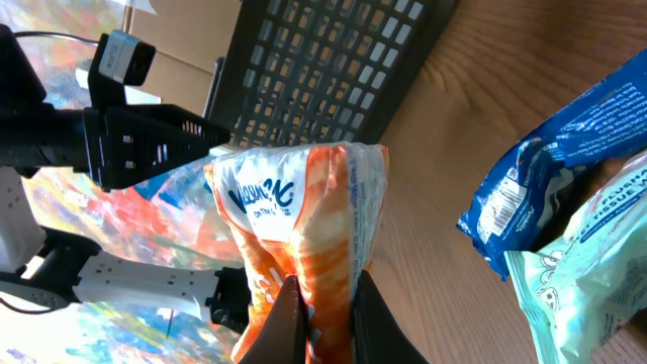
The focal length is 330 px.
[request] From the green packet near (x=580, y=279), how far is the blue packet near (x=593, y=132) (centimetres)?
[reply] Around 8.5 cm, point to point.
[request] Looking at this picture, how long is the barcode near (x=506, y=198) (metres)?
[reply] Maybe 0.035 m.
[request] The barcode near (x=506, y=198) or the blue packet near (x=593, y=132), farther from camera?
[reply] The more distant is the barcode.
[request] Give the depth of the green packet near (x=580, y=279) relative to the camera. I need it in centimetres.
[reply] Approximately 13.3 cm.
